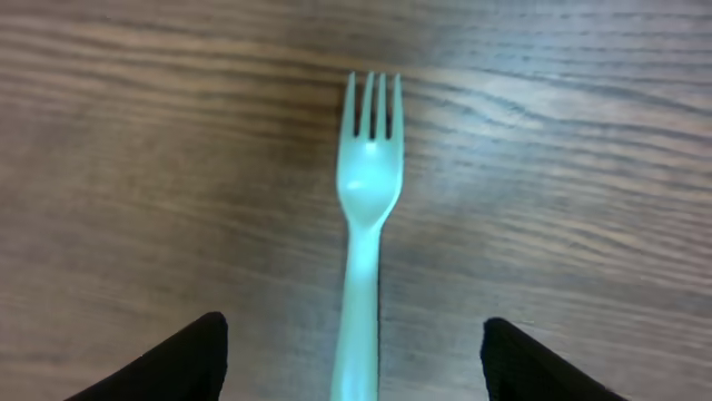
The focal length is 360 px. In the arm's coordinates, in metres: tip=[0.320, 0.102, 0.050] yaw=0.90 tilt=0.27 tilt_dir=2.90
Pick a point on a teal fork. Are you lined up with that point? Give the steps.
Teal fork: at (369, 168)
Where the gripper would land: (369, 261)
Offset right in the picture ≈ 0.000 m
Offset up in the picture ≈ 0.037 m
Picture right, in the arm's axes = (cos(yaw), sin(yaw)) = (cos(0.90), sin(0.90)) = (0.622, 0.783)
Picture up, in the arm's axes = (-sin(yaw), cos(yaw)) = (-0.783, 0.622)
Move = offset right × picture right + offset up × picture up = 0.000 × (0.622, 0.783) + 0.037 × (-0.783, 0.622) = (-0.029, 0.023) m
New position = tip + move = (0.320, 0.102) + (-0.029, 0.023) = (0.291, 0.125) m
Length of the move = √((-0.029)² + 0.023²) = 0.037 m
Lined up (within 0.02 m)? 0.037 ≥ 0.02, so no
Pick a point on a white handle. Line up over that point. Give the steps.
White handle: at (354, 380)
Where the gripper would land: (369, 261)
Offset right in the picture ≈ -0.005 m
Offset up in the picture ≈ -0.056 m
Picture right, in the arm's axes = (cos(yaw), sin(yaw)) = (cos(0.90), sin(0.90)) = (0.622, 0.783)
Picture up, in the arm's axes = (-sin(yaw), cos(yaw)) = (-0.783, 0.622)
Move = offset right × picture right + offset up × picture up = -0.005 × (0.622, 0.783) + (-0.056) × (-0.783, 0.622) = (0.041, -0.039) m
New position = tip + move = (0.320, 0.102) + (0.041, -0.039) = (0.361, 0.063) m
Length of the move = √(0.041² + (-0.039)²) = 0.057 m
Lined up before the move (within 0.02 m)? 0.057 ≥ 0.02, so no
